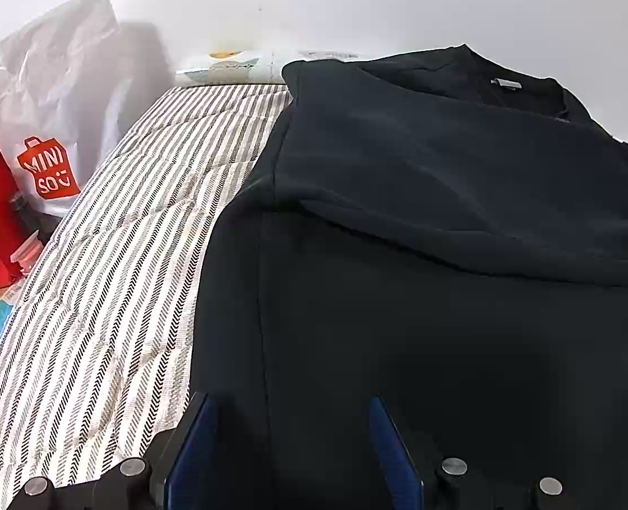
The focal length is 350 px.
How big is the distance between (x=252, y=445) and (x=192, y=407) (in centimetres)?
2.5

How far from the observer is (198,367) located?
0.119 m

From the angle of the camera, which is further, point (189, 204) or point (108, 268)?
point (189, 204)

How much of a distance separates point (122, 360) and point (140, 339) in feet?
0.043

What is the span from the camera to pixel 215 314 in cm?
13.4

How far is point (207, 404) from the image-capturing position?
101 mm

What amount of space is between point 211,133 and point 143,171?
0.070 meters

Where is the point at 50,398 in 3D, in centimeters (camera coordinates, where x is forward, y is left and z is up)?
(11.4, 12.2, -6.1)

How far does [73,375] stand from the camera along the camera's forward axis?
12.4cm

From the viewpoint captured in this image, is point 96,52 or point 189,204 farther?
point 96,52

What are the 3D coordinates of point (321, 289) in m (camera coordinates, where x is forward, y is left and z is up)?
(0.153, -0.003, -0.015)

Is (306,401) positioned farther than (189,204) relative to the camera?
No

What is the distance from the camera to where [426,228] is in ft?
0.569

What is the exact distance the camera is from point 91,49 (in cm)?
28.0

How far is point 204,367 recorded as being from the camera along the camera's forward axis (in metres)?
0.119

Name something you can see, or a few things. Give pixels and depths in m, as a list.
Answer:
- white shopping bag (52, 108): 0.282 m
- black sweatshirt (467, 203): 0.192 m
- plastic packet (237, 63): 0.351 m
- striped bed (102, 259): 0.174 m

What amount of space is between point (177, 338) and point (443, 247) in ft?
0.453

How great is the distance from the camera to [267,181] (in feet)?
0.601
